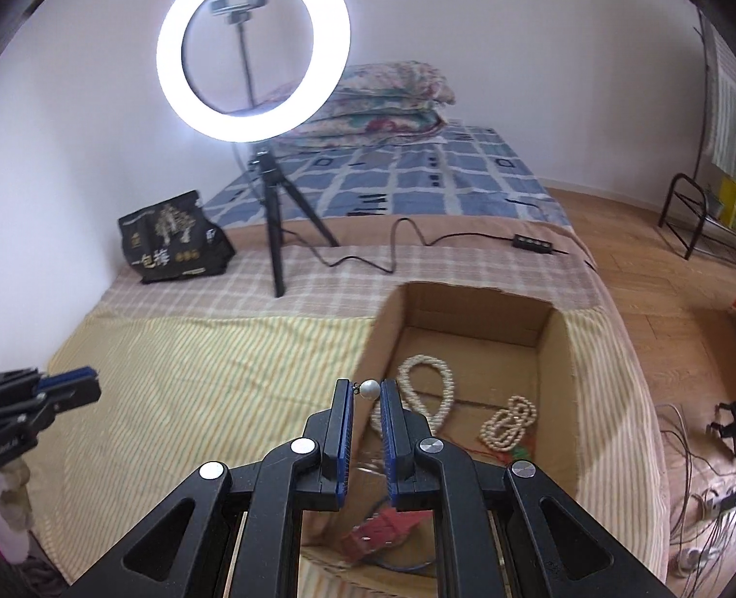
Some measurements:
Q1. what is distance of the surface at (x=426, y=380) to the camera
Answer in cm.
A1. 27.1 centimeters

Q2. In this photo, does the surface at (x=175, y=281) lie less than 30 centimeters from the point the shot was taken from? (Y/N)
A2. N

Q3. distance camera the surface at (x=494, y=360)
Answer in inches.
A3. 10.9 inches

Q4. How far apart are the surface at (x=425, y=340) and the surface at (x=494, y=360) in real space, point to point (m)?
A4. 0.077 meters

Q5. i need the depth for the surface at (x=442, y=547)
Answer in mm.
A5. 47 millimeters

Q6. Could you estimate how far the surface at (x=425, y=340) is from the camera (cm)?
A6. 30.8 centimeters

